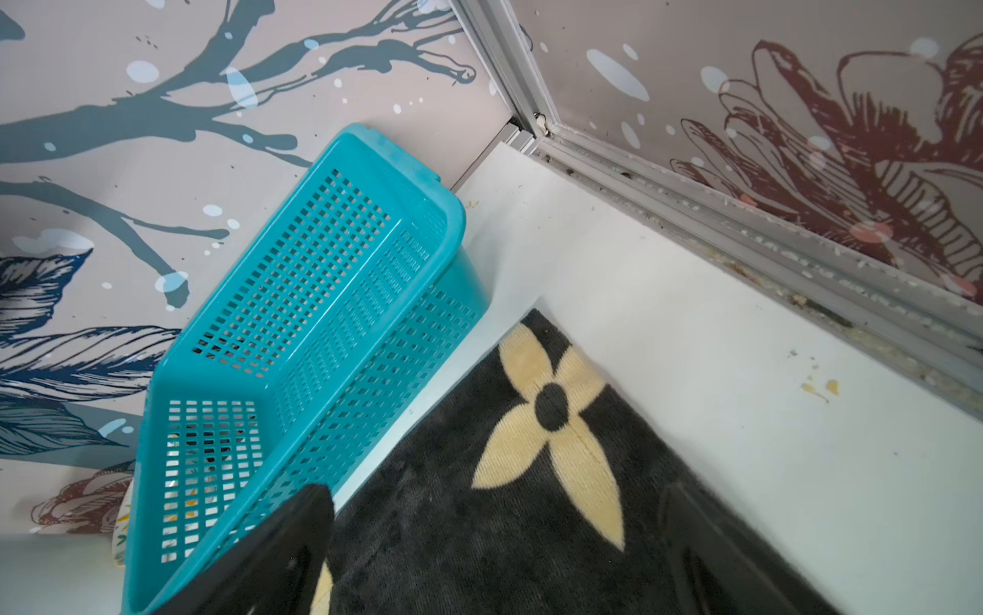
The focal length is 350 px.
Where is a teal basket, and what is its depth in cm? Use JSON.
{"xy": [336, 316], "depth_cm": 42.6}
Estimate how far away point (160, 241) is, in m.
0.341
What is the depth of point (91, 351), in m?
0.360
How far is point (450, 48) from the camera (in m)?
0.372
